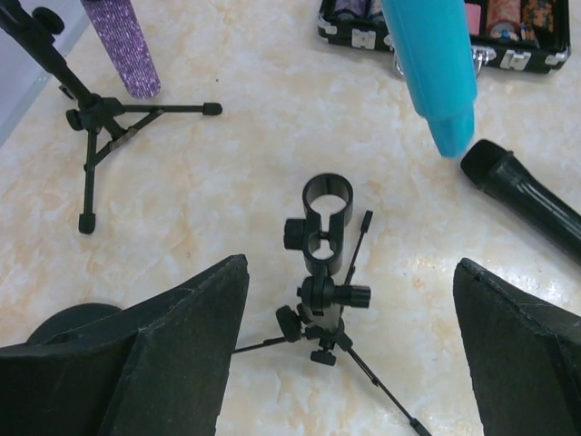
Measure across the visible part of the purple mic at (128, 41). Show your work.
Real span ≈ 3.8 cm
Opposite edges: (107, 53), (142, 35)
Span in the image = √((142 − 107)² + (53 − 35)²) = 39 px
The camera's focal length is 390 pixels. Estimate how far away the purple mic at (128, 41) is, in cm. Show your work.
Distance from the camera = focal length × real span / span in the image = 390 × 3.8 / 39 = 38.0 cm
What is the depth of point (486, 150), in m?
0.39
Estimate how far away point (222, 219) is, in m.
0.41
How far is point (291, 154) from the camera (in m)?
0.44
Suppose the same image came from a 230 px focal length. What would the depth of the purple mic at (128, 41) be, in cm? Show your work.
Distance from the camera = focal length × real span / span in the image = 230 × 3.8 / 39 = 22.4 cm
